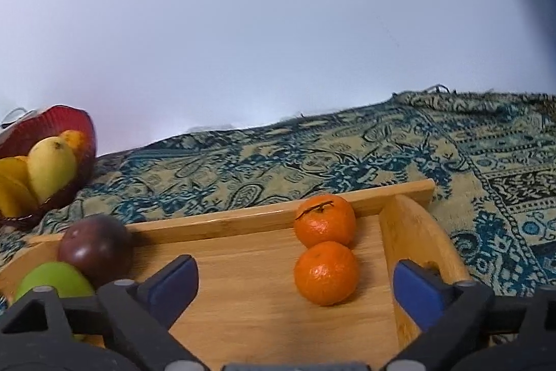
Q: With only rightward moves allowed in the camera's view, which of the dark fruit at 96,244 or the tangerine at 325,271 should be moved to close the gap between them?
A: the dark fruit
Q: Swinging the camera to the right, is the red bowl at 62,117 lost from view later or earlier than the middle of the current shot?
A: earlier
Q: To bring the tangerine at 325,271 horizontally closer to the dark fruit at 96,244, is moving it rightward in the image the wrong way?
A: yes
